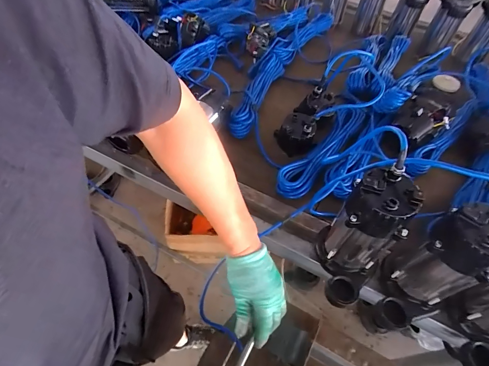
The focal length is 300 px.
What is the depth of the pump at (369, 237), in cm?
50.4
